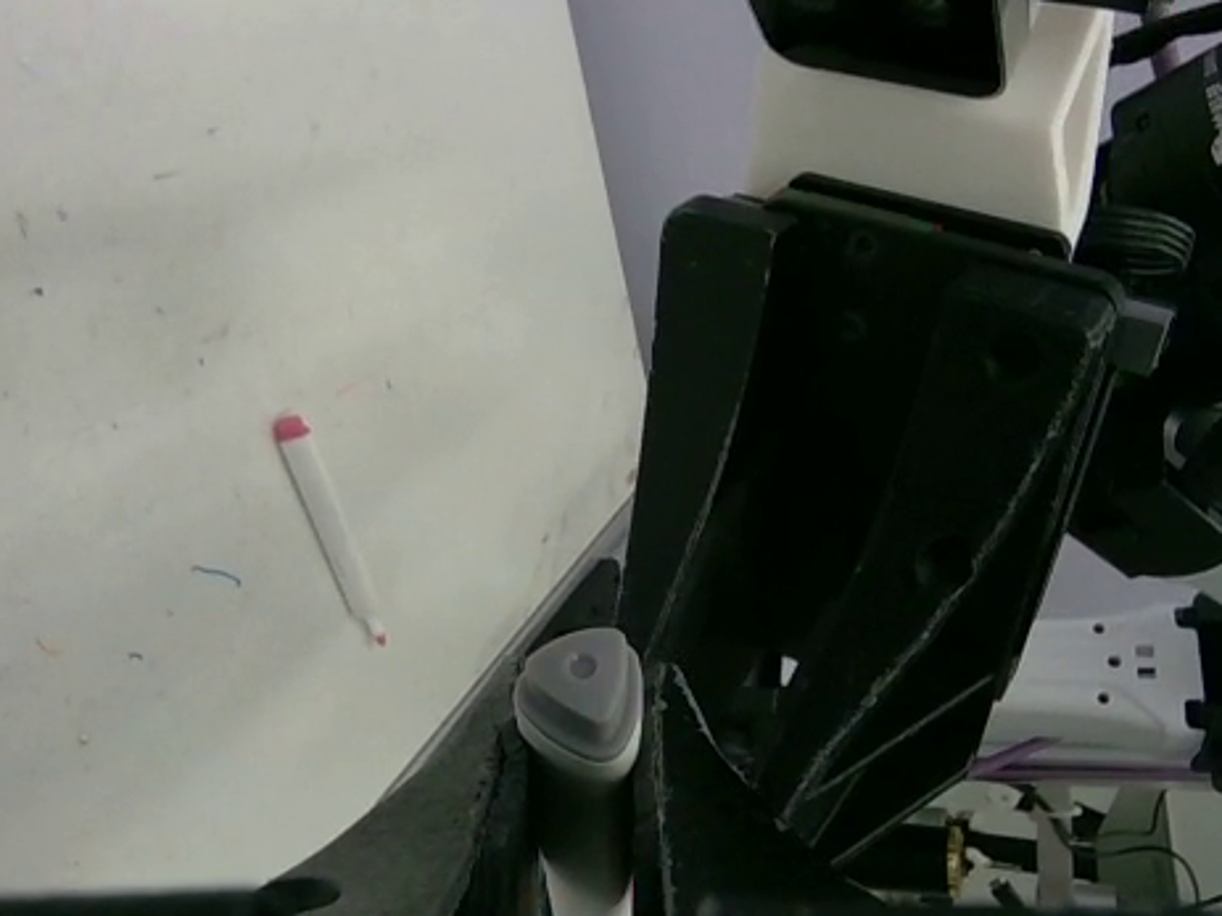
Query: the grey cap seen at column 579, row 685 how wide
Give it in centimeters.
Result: 1.3
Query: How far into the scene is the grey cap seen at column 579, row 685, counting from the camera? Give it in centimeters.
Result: 10.9
